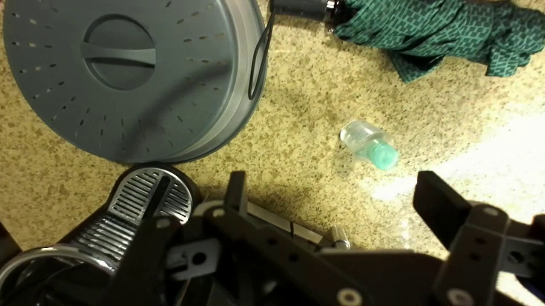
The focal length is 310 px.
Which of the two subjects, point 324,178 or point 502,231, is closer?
point 502,231

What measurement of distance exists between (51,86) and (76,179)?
0.16m

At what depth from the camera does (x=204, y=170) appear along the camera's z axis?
15.87 inches

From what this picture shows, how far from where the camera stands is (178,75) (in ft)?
0.95

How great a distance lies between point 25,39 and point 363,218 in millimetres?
417

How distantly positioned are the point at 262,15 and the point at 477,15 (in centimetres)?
21.4

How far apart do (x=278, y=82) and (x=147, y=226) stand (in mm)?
292

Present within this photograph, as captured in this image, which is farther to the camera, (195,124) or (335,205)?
(335,205)

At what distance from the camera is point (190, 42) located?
0.921 feet

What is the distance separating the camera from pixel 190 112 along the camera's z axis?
29.9cm

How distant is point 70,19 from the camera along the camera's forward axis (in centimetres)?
27.7

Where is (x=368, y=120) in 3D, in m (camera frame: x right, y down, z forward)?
(0.115, -0.041, 0.383)

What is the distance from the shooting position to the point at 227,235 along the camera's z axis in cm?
10.2

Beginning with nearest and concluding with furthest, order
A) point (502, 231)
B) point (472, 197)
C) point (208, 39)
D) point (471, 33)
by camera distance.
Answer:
point (502, 231) < point (208, 39) < point (471, 33) < point (472, 197)

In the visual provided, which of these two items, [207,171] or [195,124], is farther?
[207,171]

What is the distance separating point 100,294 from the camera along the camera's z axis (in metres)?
0.24

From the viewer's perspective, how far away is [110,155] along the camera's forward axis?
31.2cm

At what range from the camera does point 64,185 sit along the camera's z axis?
1.347 feet

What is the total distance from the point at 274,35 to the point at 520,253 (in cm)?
31.1

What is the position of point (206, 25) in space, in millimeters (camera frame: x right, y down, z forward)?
(-60, -114, 277)

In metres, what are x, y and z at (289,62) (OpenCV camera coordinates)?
(0.017, -0.107, 0.365)

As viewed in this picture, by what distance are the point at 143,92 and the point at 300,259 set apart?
0.855ft

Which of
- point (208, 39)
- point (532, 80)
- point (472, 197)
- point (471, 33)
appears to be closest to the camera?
point (208, 39)
